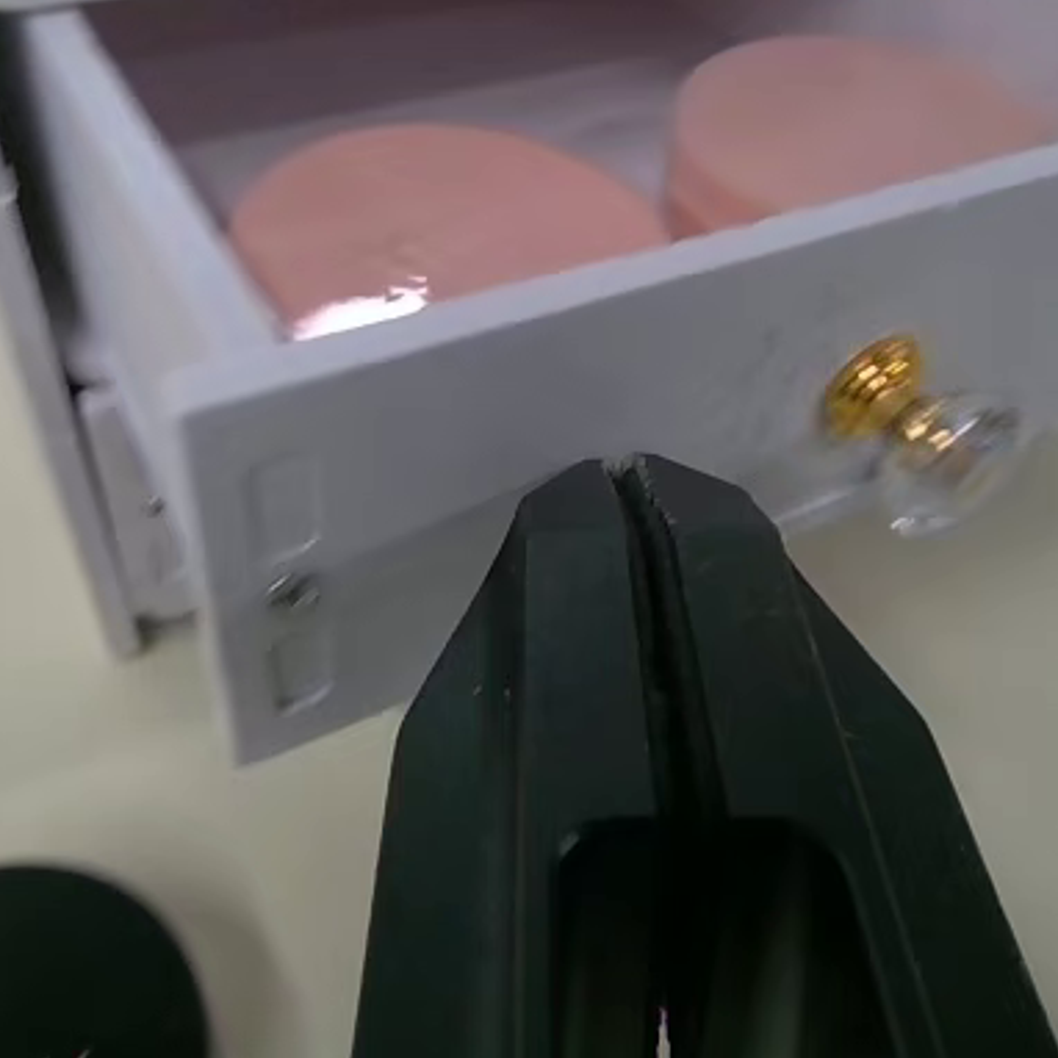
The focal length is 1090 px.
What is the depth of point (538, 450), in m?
0.097
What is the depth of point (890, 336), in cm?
11.4
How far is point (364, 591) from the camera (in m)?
0.098
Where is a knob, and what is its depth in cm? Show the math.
Location: (887, 394)
Edge pixels: (873, 346), (978, 506)
Apparent span = sqrt((978 - 873)**2 + (506 - 346)**2) = 191 px
Actual span ~ 2.1 cm
Depth = focal length * actual span / apparent span = 1090 * 2.1 / 191 = 12.0 cm
